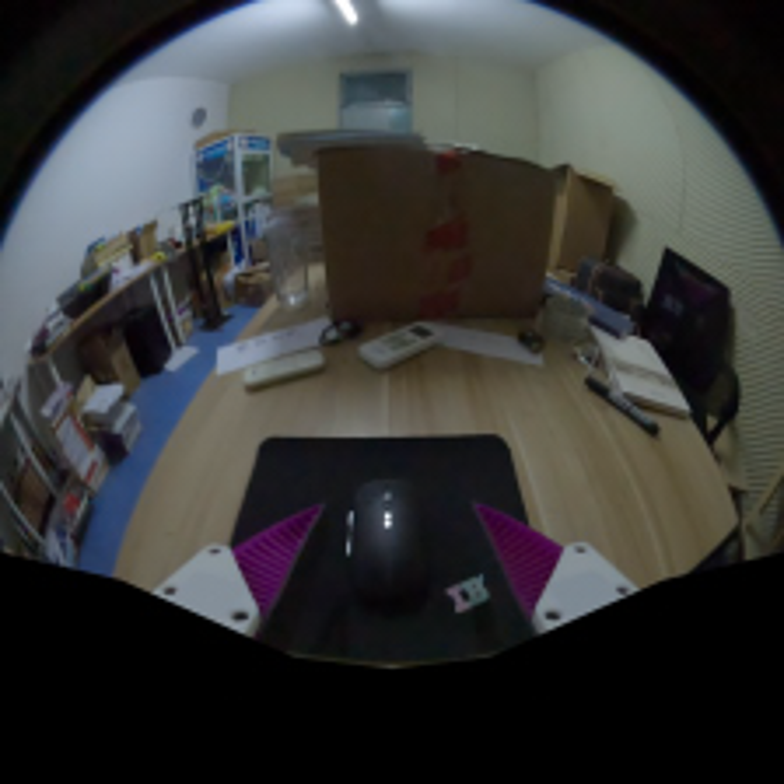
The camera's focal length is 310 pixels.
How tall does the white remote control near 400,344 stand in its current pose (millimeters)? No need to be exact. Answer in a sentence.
The white remote control near 400,344 rises 19 millimetres from the tabletop.
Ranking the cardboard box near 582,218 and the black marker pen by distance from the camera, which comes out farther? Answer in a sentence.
Of the two, the cardboard box near 582,218 and the black marker pen, the farther is the cardboard box.
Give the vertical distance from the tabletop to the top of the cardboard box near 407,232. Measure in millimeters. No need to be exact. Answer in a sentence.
Measured up from the tabletop, the highest point of the cardboard box near 407,232 is at 291 millimetres.
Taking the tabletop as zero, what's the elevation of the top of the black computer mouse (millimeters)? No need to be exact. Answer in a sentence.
Measured up from the tabletop, the highest point of the black computer mouse is at 57 millimetres.
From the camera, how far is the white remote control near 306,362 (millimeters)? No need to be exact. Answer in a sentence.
Seen from the camera, the white remote control near 306,362 lies at a depth of 415 millimetres.
